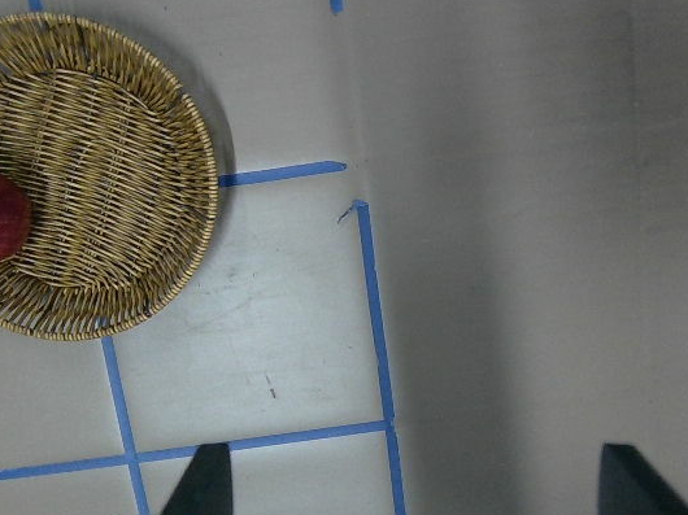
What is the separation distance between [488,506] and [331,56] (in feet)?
1.40

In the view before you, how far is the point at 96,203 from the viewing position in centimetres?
50.3

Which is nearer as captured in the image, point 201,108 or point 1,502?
point 201,108

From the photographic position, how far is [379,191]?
0.51 meters

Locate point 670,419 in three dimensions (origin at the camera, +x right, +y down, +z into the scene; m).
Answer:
(0.300, 0.149, 0.546)

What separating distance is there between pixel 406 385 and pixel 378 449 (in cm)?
6.6

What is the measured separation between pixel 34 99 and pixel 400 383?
38.7 cm

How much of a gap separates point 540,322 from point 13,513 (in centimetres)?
51.2

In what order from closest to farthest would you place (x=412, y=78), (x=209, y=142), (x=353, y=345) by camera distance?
(x=209, y=142) < (x=412, y=78) < (x=353, y=345)

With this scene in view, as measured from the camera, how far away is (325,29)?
1.602 feet

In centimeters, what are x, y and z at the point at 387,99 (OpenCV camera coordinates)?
(3.6, -13.0, 49.7)

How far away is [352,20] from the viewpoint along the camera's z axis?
487mm

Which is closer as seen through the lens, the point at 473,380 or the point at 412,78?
the point at 412,78

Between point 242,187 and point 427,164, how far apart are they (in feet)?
0.52

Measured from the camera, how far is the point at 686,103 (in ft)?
1.64

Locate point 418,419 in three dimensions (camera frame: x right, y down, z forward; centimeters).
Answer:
(6.8, 14.7, 54.4)

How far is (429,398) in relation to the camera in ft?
1.77

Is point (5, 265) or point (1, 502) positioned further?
point (1, 502)

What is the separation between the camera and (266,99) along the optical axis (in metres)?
0.50

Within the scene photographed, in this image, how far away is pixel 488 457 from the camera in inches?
21.67

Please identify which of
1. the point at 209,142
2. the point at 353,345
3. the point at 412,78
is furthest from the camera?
the point at 353,345

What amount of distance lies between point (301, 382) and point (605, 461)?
413 millimetres

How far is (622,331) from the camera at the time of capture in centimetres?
53.1
